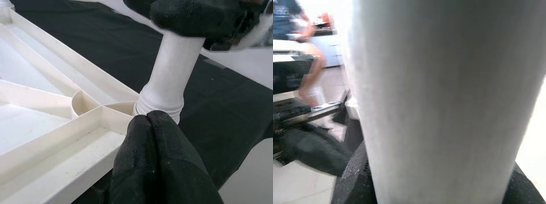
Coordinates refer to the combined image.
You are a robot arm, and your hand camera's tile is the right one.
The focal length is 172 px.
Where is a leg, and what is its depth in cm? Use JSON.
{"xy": [443, 97], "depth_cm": 4.3}
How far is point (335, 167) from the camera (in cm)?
13.1
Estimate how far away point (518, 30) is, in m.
0.038
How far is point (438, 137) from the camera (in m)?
0.048
